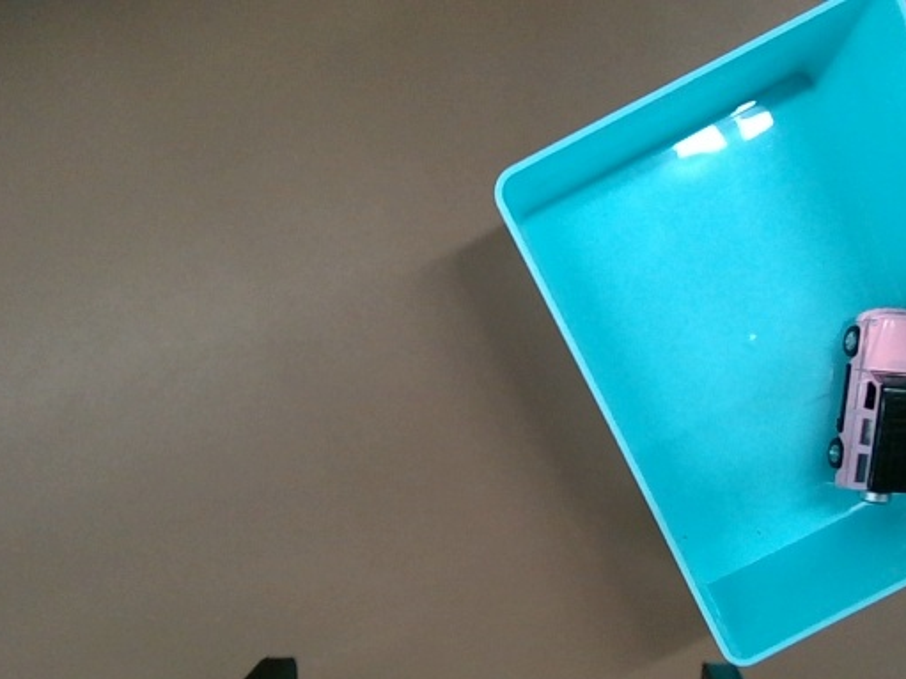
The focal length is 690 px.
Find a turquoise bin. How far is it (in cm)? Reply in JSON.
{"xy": [706, 234], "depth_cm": 43.1}
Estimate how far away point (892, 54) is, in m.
0.344
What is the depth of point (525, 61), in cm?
41.1
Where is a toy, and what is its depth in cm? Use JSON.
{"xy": [883, 447], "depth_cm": 40.6}
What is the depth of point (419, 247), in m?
0.426
